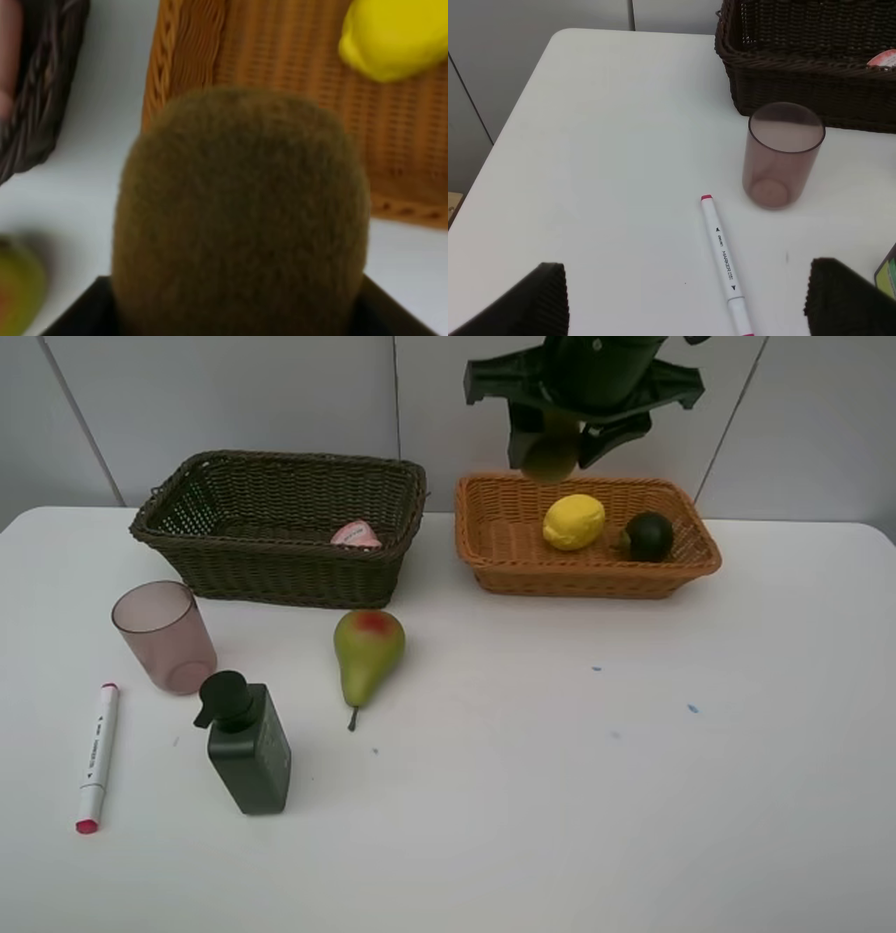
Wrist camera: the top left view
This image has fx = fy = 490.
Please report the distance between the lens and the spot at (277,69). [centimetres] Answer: 33.9cm
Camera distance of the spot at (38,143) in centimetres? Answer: 29.6cm
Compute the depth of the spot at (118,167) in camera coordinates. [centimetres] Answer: 34.4cm
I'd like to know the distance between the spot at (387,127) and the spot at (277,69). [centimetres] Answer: 8.3cm
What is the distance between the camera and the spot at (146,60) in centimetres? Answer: 35.5cm
